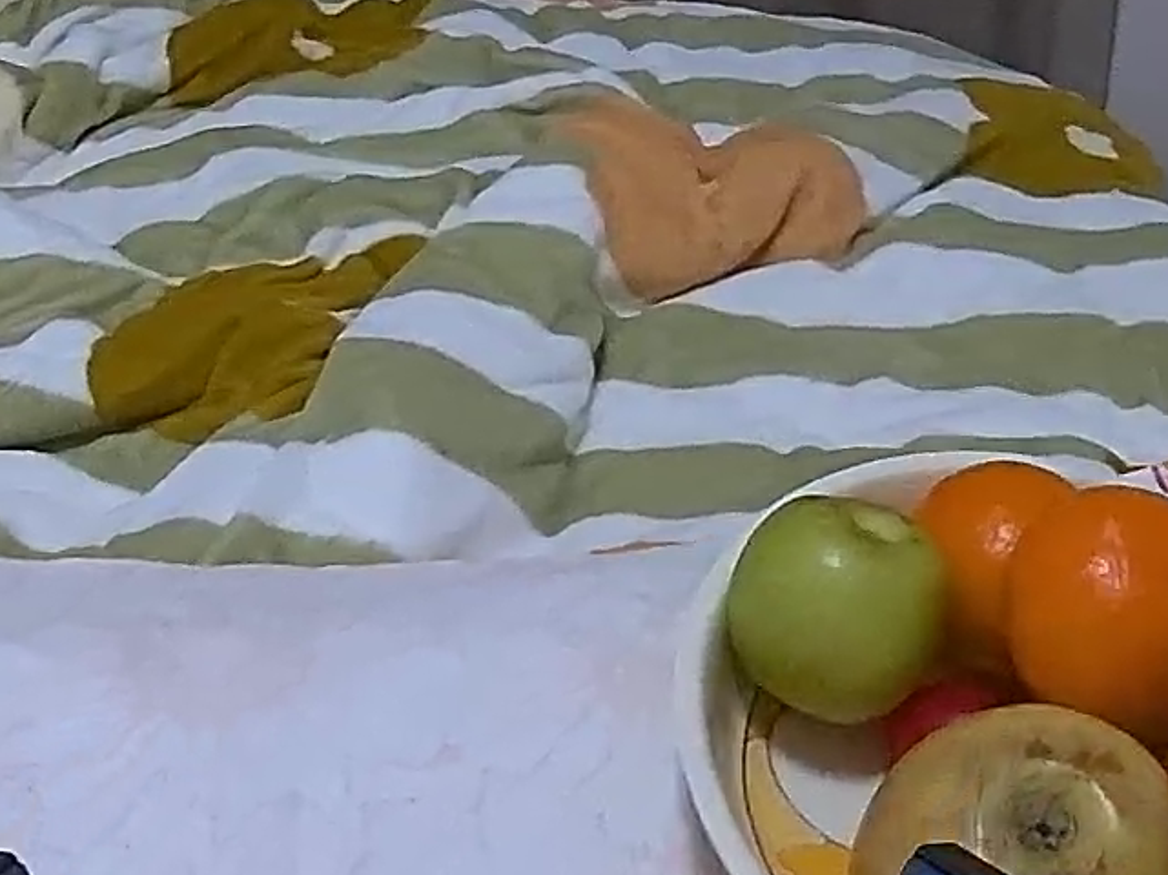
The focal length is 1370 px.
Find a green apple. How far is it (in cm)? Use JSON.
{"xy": [842, 587], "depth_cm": 29.3}
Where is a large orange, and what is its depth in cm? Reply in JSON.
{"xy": [1125, 604], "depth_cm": 26.1}
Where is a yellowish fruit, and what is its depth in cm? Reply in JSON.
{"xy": [1045, 793], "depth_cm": 23.4}
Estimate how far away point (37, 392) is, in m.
0.717
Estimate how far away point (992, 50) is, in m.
1.373
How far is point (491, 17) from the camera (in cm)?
109.6
